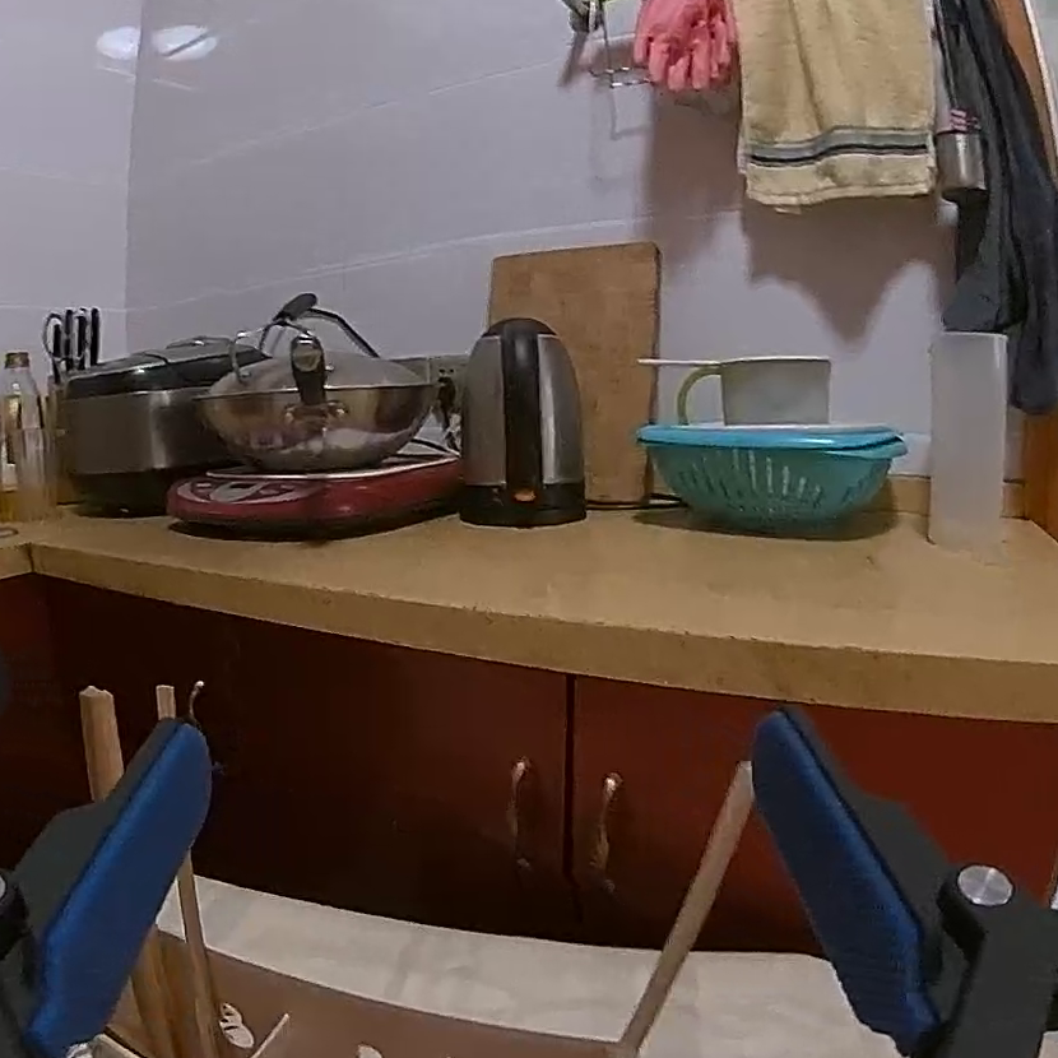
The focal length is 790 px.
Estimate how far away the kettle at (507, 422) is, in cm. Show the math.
True span ≈ 13.5 cm
Edges: (462, 422), (581, 422)
Apparent span = 581 - 462 = 119 px
Distance from the camera = focal length * true span / apparent span = 790 * 13.5 / 119 = 89.6 cm
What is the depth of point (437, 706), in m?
0.604
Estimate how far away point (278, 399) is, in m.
0.862
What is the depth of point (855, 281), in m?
0.891
